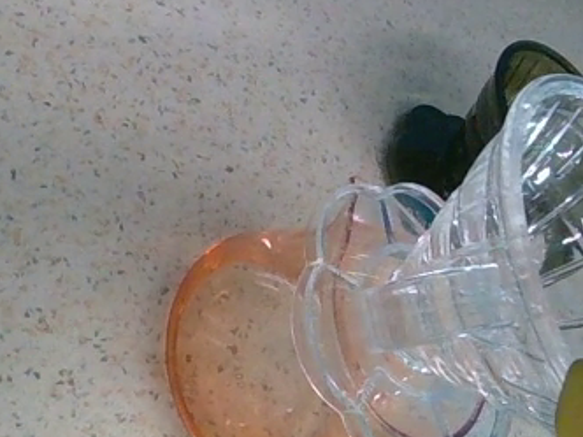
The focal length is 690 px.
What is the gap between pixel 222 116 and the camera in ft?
1.082

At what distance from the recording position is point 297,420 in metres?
0.304

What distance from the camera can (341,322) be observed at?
20.8 centimetres

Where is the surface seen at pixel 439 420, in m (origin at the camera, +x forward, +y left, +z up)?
(0.223, -0.044, -0.061)

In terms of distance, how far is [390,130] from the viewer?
0.408m

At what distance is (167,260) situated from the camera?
289 mm

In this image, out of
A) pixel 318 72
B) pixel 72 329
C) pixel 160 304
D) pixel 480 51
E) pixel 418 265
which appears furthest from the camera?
pixel 480 51

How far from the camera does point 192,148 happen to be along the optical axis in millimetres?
313

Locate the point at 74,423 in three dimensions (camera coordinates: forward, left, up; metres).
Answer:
(0.244, 0.077, -0.073)

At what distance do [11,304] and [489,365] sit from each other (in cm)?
16.4

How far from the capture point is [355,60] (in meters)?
0.409

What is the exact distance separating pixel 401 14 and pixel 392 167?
0.404ft

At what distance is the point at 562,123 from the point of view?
192 mm

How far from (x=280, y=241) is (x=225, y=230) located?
0.100 ft

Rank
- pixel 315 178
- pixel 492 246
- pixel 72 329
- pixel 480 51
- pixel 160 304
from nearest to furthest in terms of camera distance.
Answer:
pixel 492 246
pixel 72 329
pixel 160 304
pixel 315 178
pixel 480 51

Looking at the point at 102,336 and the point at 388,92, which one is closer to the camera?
the point at 102,336

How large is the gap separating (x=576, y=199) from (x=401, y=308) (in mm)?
63

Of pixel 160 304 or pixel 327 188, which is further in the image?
pixel 327 188

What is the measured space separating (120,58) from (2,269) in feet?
0.371

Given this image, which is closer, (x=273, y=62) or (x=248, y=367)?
(x=248, y=367)

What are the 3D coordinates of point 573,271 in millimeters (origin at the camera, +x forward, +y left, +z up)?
(213, -81, -15)

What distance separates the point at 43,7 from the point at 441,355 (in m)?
0.219

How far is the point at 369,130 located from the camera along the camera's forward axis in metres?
0.396
